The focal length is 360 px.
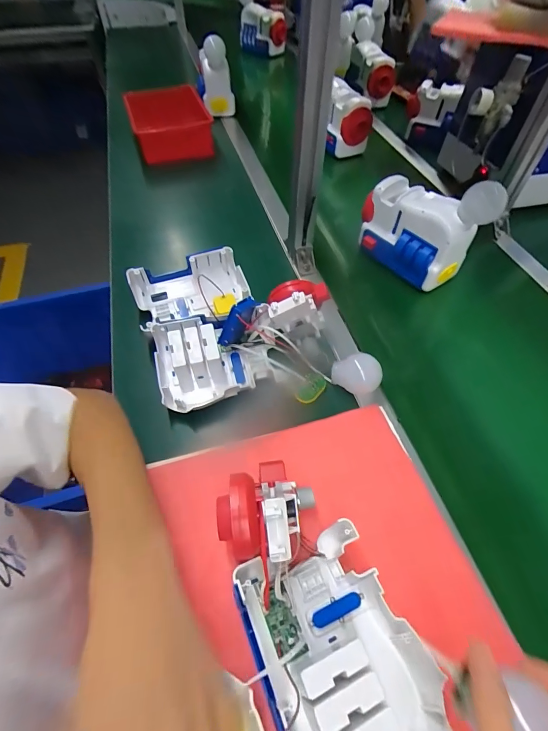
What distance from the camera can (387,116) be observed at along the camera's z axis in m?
1.134

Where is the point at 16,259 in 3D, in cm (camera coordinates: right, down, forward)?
(-125.5, -51.4, 173.4)

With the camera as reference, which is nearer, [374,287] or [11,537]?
[11,537]

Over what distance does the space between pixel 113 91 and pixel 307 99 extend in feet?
3.333

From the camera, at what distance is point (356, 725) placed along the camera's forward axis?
274mm

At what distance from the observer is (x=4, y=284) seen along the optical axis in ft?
5.970

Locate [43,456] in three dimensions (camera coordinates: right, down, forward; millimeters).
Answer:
(-201, 79, 310)

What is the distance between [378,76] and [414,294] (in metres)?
0.721

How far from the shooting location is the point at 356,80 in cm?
105.9

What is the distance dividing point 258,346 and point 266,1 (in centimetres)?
136.1

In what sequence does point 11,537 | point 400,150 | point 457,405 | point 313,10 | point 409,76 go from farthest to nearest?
point 457,405 → point 409,76 → point 400,150 → point 313,10 → point 11,537

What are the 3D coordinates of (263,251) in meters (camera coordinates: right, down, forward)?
(-0.033, -0.355, 1.104)

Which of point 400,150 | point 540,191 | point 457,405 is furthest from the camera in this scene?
point 457,405

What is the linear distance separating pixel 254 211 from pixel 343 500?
33.28 inches

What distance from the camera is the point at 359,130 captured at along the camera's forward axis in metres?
0.835

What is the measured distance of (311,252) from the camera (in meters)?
0.686

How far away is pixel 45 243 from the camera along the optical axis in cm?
201.4

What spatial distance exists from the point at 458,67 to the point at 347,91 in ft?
1.193

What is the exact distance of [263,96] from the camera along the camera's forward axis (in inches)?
44.92

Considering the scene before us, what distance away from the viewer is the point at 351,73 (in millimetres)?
1068

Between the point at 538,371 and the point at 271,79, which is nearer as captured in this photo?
the point at 538,371

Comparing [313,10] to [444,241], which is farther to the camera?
[444,241]

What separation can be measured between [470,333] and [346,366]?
763mm
